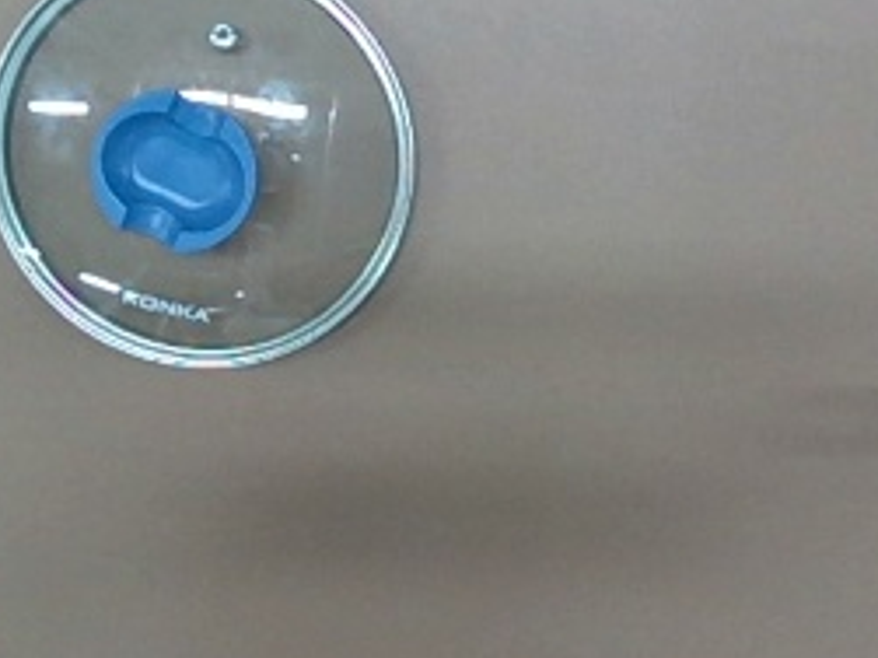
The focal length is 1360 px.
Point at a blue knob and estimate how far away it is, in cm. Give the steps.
Position in the image: (173, 162)
Edges: (100, 137), (254, 204)
Size in the image = √((254 − 100)² + (204 − 137)²) = 168 px
Actual size ≈ 6.2 cm
Distance = focal length × actual size ÷ size in the image = 1360 × 6.2 ÷ 168 = 50.2 cm
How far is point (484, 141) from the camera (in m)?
0.549
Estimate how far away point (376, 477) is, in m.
0.579
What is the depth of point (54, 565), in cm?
58.3
